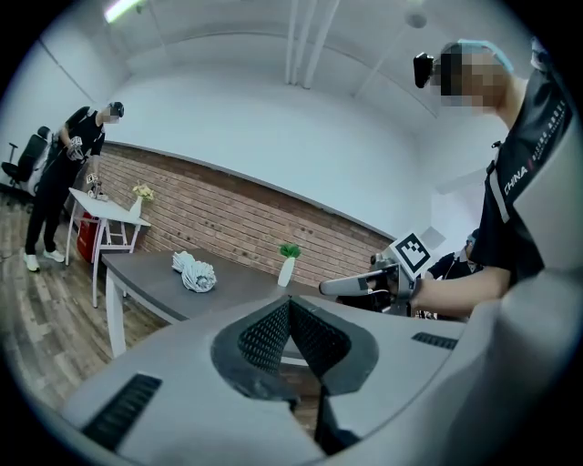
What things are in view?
There are people in dark clothes, tables, vases with plants, a pale striped bundle, an office chair and a black-and-white marker.
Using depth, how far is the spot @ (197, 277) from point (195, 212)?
I get 89.4 cm.
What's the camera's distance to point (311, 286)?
115.0 cm or so.
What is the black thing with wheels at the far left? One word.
Chair
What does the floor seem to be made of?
Wood planks
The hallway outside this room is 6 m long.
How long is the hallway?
The hallway is 6 m long.
